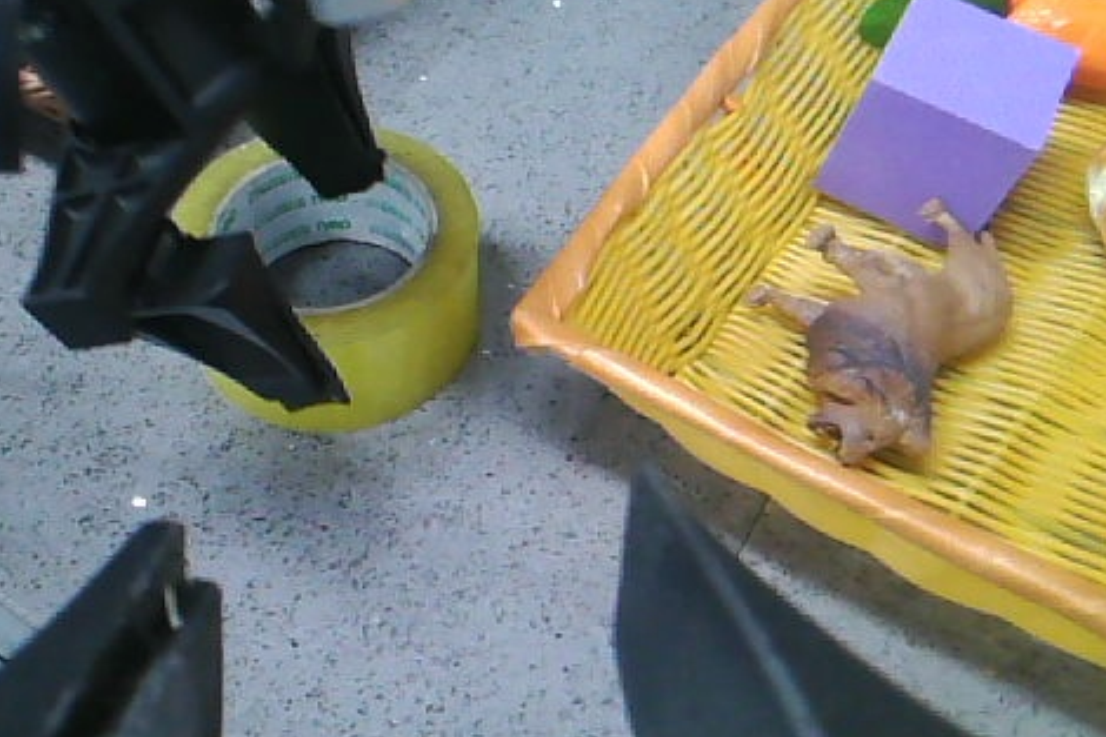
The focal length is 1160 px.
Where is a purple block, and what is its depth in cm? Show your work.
Position in the image: (951, 118)
Edges: (898, 224), (1002, 18)
Apparent size = √((1002 − 898)² + (224 − 18)²) = 231 px
Physical size ≈ 8.1 cm
Distance from the camera = focal length × physical size / apparent size = 1160 × 8.1 / 231 = 40.7 cm
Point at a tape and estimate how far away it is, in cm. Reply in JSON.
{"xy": [398, 342], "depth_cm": 38.1}
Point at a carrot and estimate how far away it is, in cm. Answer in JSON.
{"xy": [1097, 22], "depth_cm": 45.3}
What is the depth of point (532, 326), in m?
0.336
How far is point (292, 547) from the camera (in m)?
0.378
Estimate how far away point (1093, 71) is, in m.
0.458
